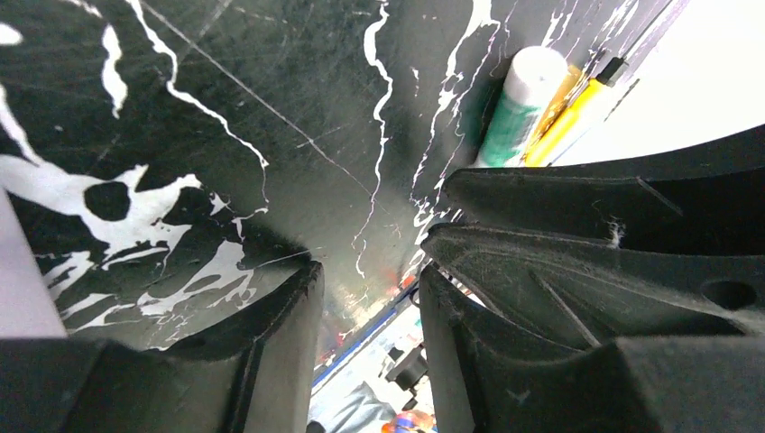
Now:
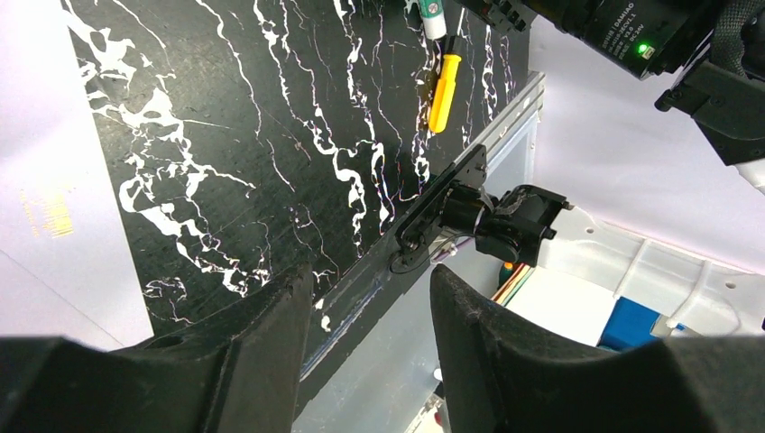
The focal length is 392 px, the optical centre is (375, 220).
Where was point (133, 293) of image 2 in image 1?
out of view
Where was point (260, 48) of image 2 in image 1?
[422, 121]
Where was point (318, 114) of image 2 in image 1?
[438, 185]
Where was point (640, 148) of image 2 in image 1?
hidden
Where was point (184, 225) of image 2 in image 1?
hidden
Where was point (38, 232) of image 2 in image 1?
out of view
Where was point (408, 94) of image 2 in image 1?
hidden
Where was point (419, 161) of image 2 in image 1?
hidden
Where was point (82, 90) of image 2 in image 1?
[49, 315]
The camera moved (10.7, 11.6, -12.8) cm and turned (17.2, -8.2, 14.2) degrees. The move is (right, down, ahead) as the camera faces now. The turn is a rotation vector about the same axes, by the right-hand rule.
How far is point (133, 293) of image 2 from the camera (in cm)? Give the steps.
Match in image 1: out of view, so can't triangulate
Estimated depth ≈ 25.2 cm
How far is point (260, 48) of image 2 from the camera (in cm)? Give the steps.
Match in image 1: (422, 121)
Lens distortion: small
Corrected for the turn = (422, 121) rotated by (-17.2, 8.2, -14.2) degrees = (466, 224)
Parallax in x = 466 - 260 = 206 px
Pixels from centre = 466 - 375 = 91 px
Depth = (focal length × move right - pixels from centre × move ahead) / parallax = (392 × 10.7 - 91 × (-12.8)) / 206 = (4194.4 - (-1164.8)) / 206 = 5359.2 / 206 = 26.0 cm
